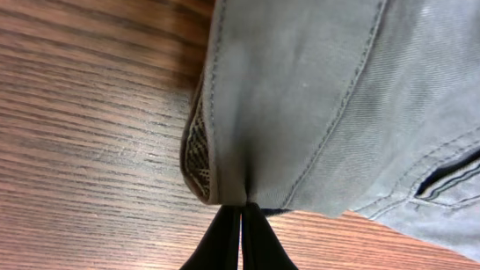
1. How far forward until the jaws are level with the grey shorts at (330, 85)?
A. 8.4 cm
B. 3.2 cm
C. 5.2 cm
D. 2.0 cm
B.
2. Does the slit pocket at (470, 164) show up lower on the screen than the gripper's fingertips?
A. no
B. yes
A.
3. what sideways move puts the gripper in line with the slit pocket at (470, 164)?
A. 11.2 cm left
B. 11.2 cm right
B.
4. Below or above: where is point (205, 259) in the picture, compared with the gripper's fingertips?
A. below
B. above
A.
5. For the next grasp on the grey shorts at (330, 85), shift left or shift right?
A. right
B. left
A.
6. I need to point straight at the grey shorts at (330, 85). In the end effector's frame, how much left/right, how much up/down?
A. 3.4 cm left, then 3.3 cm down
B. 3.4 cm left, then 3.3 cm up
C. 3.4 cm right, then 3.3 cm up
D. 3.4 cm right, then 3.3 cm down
C.
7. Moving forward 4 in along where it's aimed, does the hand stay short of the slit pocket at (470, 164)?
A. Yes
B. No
B.
